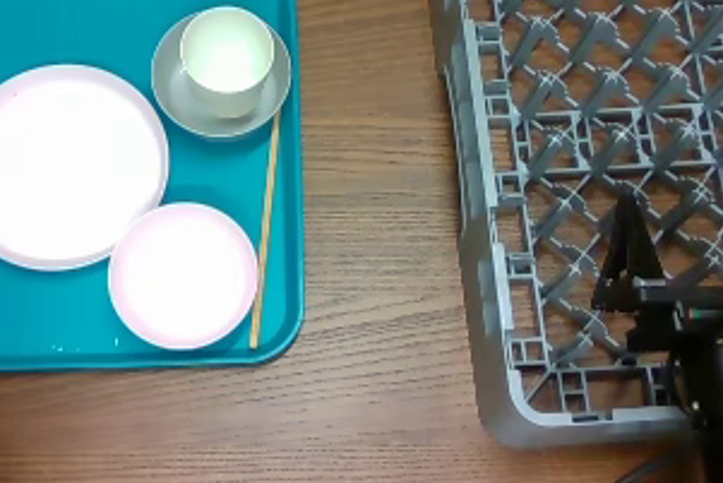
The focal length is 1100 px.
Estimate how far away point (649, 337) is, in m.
0.699
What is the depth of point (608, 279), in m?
0.737
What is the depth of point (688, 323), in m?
0.677
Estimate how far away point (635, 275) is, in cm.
68.6
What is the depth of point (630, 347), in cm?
72.6
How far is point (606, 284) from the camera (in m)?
0.736
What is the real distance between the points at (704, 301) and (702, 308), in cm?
0.5
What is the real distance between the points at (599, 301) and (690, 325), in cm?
6.7
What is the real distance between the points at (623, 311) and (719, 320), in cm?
5.9
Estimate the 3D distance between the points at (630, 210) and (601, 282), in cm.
5.3
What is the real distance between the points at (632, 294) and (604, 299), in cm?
4.1
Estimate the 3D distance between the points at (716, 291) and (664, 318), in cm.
3.9
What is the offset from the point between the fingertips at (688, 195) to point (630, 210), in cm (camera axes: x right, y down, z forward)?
-4.7, 0.8, -2.4
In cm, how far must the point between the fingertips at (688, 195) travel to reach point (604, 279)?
8.4
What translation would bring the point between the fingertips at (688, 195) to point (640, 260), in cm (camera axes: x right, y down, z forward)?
-5.2, 3.9, -5.5
